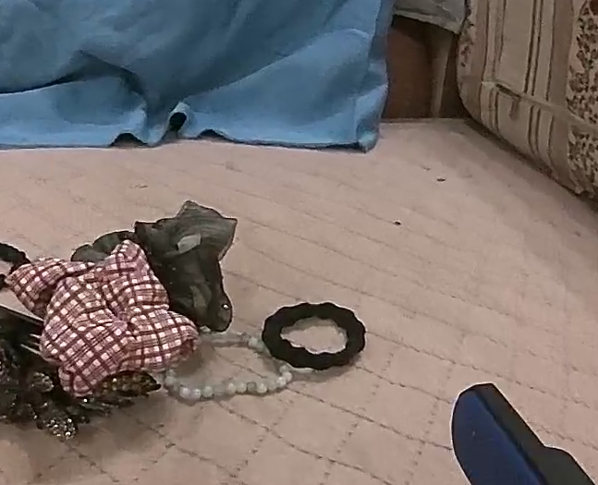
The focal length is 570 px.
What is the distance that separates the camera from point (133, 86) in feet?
1.981

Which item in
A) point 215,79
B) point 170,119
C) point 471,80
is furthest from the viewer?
point 471,80

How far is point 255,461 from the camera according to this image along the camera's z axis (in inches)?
9.47

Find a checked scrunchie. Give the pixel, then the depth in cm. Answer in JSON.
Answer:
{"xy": [110, 319], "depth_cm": 22.2}

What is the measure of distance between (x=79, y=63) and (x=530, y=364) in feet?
1.730

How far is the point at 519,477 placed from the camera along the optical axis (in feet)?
0.278

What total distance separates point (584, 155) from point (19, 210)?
54.2 cm

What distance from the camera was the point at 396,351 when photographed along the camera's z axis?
1.054 feet

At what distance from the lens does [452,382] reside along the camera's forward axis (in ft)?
0.983

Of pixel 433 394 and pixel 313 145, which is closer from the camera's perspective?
pixel 433 394

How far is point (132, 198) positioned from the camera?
45.2cm

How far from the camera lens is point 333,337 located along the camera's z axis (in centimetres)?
32.7

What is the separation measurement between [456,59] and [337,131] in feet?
0.872

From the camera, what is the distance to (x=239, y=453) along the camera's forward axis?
9.63 inches

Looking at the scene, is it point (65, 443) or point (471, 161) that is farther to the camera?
point (471, 161)

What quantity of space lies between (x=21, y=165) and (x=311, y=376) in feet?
1.176

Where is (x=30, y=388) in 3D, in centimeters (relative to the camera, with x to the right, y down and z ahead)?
(-11.8, 6.7, 22.9)

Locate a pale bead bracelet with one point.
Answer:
(230, 386)

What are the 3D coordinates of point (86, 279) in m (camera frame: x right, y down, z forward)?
(-0.092, 0.017, 0.235)
